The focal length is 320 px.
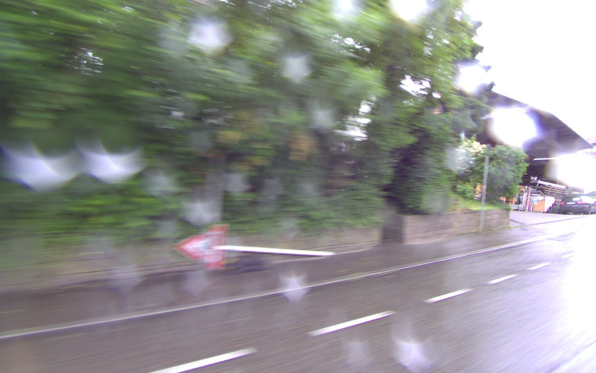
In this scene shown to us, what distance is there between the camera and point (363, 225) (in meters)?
8.27

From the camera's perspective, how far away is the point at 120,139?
5.02 metres

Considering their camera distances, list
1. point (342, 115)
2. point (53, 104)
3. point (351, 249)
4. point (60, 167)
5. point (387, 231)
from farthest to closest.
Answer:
point (387, 231)
point (351, 249)
point (342, 115)
point (60, 167)
point (53, 104)

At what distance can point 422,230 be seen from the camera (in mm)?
9831

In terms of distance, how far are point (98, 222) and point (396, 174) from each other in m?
7.81

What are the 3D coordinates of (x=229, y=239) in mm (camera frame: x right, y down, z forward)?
(-1315, 962, 6071)

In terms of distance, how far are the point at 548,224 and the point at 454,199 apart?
683 centimetres

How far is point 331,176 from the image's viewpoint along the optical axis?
733cm

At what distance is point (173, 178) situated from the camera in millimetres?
5472

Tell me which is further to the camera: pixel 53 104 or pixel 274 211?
pixel 274 211

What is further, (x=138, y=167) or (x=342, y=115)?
(x=342, y=115)

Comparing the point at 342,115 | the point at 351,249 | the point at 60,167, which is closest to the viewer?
the point at 60,167

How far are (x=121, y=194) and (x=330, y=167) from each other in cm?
436

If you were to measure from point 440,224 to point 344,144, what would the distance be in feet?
15.1

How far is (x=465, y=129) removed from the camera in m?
10.1

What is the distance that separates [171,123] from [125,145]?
866 mm

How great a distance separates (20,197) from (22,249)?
713mm

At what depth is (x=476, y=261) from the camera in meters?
7.19

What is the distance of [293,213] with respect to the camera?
6964 millimetres

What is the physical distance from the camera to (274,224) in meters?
6.70

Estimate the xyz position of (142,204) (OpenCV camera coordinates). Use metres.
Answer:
(-2.58, 0.29, 5.32)

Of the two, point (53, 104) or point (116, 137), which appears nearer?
point (53, 104)

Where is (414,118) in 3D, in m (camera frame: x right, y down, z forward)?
(3.20, -1.78, 8.78)
